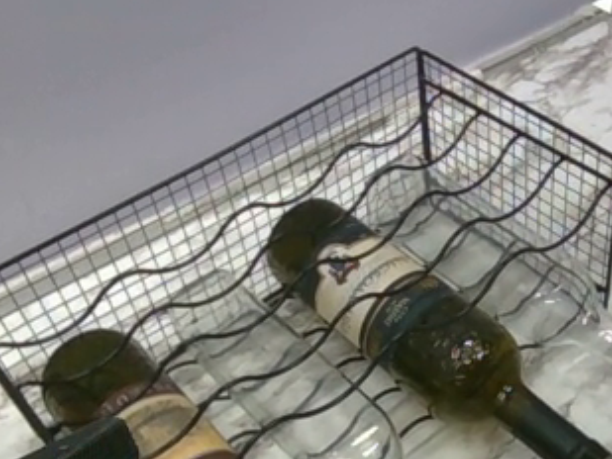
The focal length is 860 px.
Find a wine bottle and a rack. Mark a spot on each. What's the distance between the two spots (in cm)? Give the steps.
Wine bottle: pixel (355, 275), depth ≈ 57.9 cm
Rack: pixel (412, 139), depth ≈ 80.7 cm
Difference across the image ≈ 14.7 cm
Depth difference = 80.7 − 57.9 = 22.8 cm
Straight-line distance = √(difference across the image² + depth difference²) = √(14.7² + 22.8²) = 27.1 cm
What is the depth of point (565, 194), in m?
0.742
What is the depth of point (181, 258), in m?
0.704
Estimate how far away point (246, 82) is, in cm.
74.1
